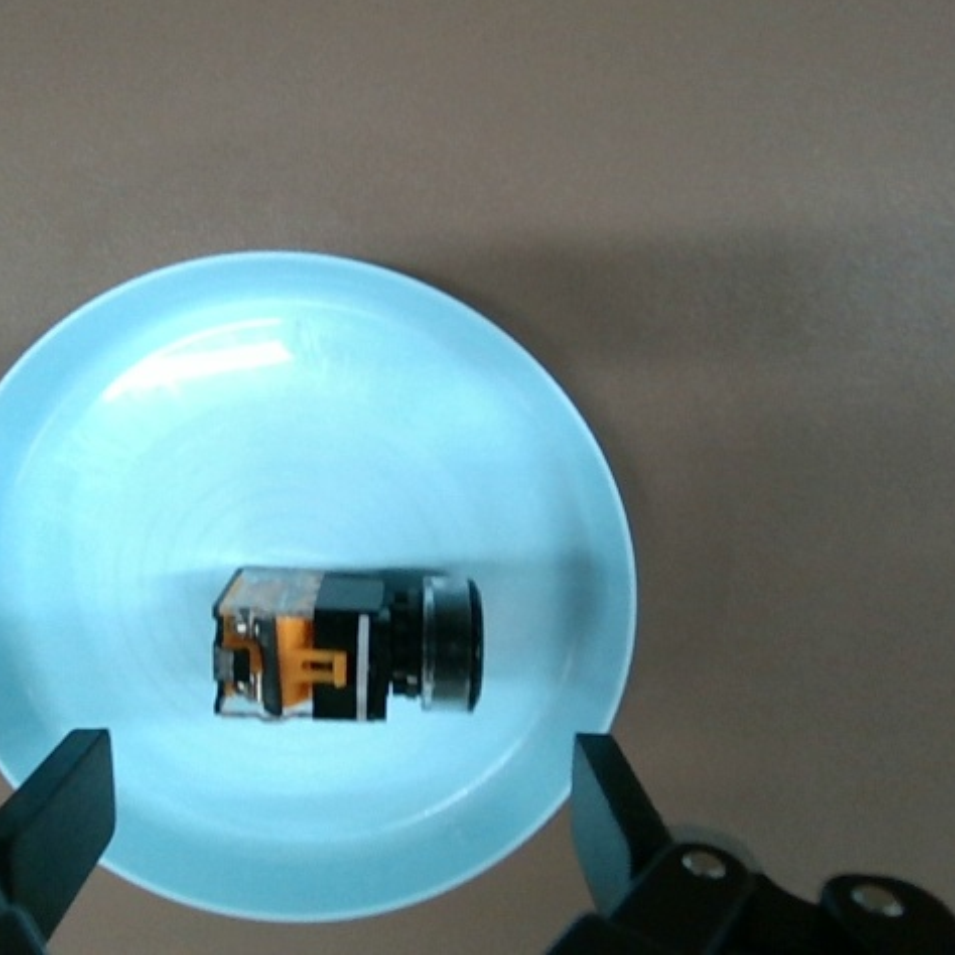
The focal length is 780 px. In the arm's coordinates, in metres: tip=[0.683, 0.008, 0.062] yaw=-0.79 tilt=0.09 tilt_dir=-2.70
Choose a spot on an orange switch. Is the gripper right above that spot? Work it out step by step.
Orange switch: at (347, 647)
Going straight down, the gripper lands at: (351, 718)
Gap right in the image ≈ -0.001 m
Gap up in the image ≈ 0.018 m
Image right, in the arm's axes = (cos(yaw), sin(yaw)) = (cos(-0.79), sin(-0.79)) = (0.704, -0.710)
Image up, in the arm's axes = (-sin(yaw), cos(yaw)) = (0.710, 0.704)
Move = gap right · image right + gap up · image up = -0.001 · (0.704, -0.710) + 0.018 · (0.710, 0.704) = (0.012, 0.013) m
Target = tip + move = (0.683, 0.008) + (0.012, 0.013) = (0.695, 0.021) m
Distance to move = √(0.012² + 0.013²) = 0.018 m
Lined up (within 0.02 m)? 0.018 < 0.02, so yes
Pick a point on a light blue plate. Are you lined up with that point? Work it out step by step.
Light blue plate: at (285, 331)
Going straight down, the gripper lands at: (351, 718)
Gap right in the image ≈ -0.017 m
Gap up in the image ≈ 0.094 m
Image right, in the arm's axes = (cos(yaw), sin(yaw)) = (cos(-0.79), sin(-0.79)) = (0.704, -0.710)
Image up, in the arm's axes = (-sin(yaw), cos(yaw)) = (0.710, 0.704)
Move = gap right · image right + gap up · image up = -0.017 · (0.704, -0.710) + 0.094 · (0.710, 0.704) = (0.055, 0.078) m
Target = tip + move = (0.683, 0.008) + (0.055, 0.078) = (0.738, 0.086) m
Distance to move = √(0.055² + 0.078²) = 0.095 m
Lined up (within 0.02 m)? 0.095 ≥ 0.02, so no
